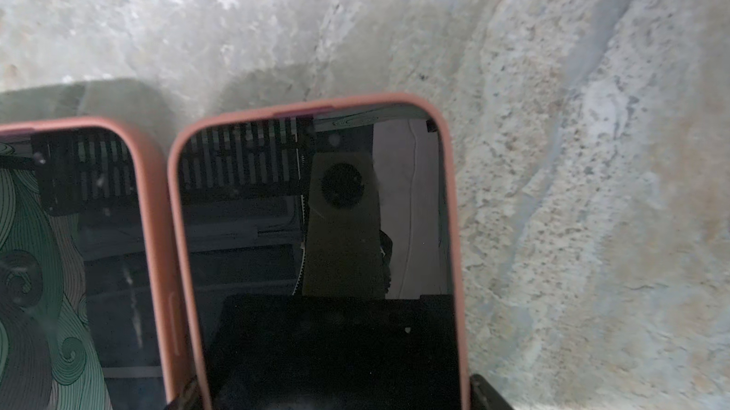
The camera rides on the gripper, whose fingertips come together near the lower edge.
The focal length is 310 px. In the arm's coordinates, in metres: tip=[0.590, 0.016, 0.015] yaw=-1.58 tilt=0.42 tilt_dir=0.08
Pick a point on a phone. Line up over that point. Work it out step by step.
Phone: pixel (312, 239)
Where the gripper would land: (333, 393)
Gap right in the image: about -0.004 m
Gap up in the image: about 0.045 m
Image right, in the arm's axes = (cos(yaw), sin(yaw)) = (cos(-1.58), sin(-1.58)) = (-0.009, -1.000)
Image up, in the arm's axes = (-sin(yaw), cos(yaw)) = (1.000, -0.009)
Move = gap right * image right + gap up * image up = -0.004 * (-0.009, -1.000) + 0.045 * (1.000, -0.009) = (0.045, 0.004) m
Goal = tip + move = (0.590, 0.016) + (0.045, 0.004) = (0.635, 0.020) m
Length of the move = sqrt(0.045^2 + 0.004^2) = 0.045 m
Lined up already (within 0.02 m)? 0.045 >= 0.02, so no
